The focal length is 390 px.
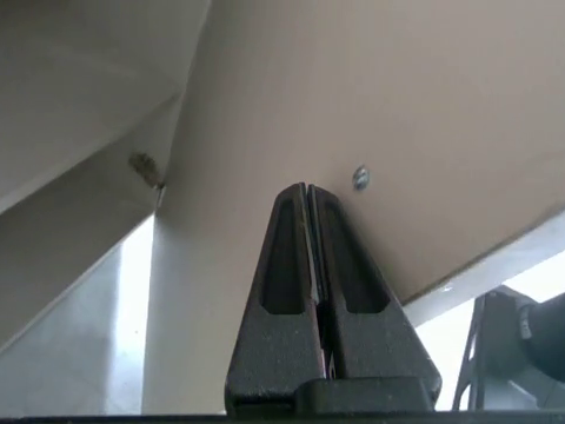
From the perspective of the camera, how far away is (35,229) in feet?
1.978

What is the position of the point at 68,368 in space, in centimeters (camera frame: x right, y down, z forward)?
(-35.9, 26.3, 63.3)

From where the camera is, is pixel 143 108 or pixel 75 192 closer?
pixel 143 108

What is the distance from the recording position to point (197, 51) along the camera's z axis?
0.480 metres

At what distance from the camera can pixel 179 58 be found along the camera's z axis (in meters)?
0.493

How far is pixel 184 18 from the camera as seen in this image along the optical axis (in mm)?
455

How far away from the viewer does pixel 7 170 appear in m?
0.348

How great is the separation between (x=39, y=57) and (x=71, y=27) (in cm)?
8.2

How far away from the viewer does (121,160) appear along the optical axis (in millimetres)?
671

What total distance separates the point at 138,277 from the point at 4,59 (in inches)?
18.66

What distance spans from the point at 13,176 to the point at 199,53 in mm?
254

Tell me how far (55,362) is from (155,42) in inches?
20.94

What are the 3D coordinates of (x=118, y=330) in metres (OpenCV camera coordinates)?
(-0.311, 0.224, 0.717)

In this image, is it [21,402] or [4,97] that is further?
[21,402]

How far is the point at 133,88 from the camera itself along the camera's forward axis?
488 millimetres

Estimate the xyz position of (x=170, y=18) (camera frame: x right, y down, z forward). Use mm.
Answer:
(-136, -234, 463)

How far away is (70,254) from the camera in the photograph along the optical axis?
0.607 metres

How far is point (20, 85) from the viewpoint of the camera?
411 millimetres

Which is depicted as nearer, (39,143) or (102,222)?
(39,143)

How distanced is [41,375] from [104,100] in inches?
18.12

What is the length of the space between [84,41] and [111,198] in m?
0.286
